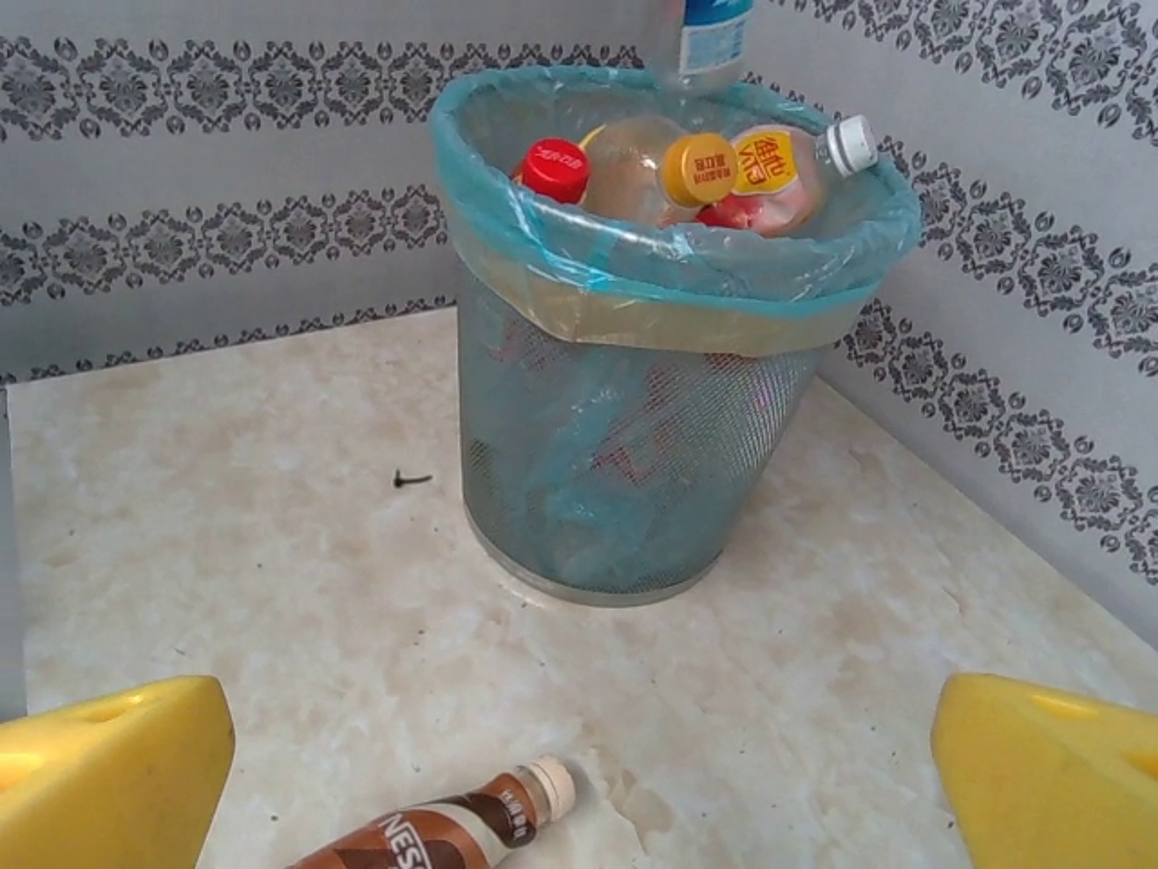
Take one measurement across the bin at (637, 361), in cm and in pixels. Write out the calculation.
Actual size ≈ 22.6 cm
Edges: (458, 346), (858, 311)
Apparent size = √((858 − 458)² + (346 − 311)²) = 402 px
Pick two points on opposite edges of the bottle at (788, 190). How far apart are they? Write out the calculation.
Actual size ≈ 6.0 cm
Edges: (782, 126), (792, 228)
Apparent size = √((792 − 782)² + (228 − 126)²) = 102 px
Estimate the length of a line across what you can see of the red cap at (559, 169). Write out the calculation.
Actual size ≈ 3.0 cm
Edges: (524, 155), (586, 180)
Apparent size = √((586 − 524)² + (180 − 155)²) = 67 px
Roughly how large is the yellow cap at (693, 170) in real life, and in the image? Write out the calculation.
Actual size ≈ 3.4 cm
Edges: (661, 177), (737, 162)
Apparent size = √((737 − 661)² + (177 − 162)²) = 77 px
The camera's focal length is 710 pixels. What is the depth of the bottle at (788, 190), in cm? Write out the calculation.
Depth = focal length × actual size ÷ apparent size = 710 × 6.0 ÷ 102 = 41.8 cm
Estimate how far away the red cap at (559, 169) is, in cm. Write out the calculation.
Depth = focal length × actual size ÷ apparent size = 710 × 3.0 ÷ 67 = 31.8 cm
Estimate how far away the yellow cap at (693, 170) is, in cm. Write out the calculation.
Depth = focal length × actual size ÷ apparent size = 710 × 3.4 ÷ 77 = 31.4 cm
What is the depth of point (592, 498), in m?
0.423
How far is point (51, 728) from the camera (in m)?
0.075
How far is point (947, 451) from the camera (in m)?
0.659
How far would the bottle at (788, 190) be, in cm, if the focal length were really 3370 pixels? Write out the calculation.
Depth = focal length × actual size ÷ apparent size = 3370 × 6.0 ÷ 102 = 198.2 cm
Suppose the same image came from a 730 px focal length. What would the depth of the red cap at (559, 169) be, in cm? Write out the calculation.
Depth = focal length × actual size ÷ apparent size = 730 × 3.0 ÷ 67 = 32.7 cm
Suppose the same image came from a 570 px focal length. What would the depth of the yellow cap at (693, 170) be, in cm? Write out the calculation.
Depth = focal length × actual size ÷ apparent size = 570 × 3.4 ÷ 77 = 25.2 cm
